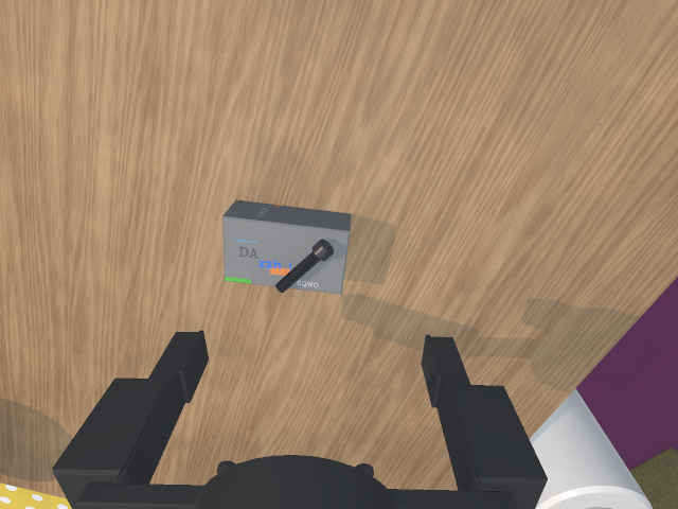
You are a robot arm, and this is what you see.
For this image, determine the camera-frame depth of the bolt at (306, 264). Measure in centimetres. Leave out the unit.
18.5

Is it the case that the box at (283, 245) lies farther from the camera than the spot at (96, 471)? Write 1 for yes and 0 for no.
1

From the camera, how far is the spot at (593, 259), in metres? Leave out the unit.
0.213

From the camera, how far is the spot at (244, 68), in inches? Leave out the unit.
6.9

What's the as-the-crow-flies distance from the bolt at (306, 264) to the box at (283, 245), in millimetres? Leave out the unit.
15

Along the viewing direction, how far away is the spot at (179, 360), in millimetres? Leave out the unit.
147

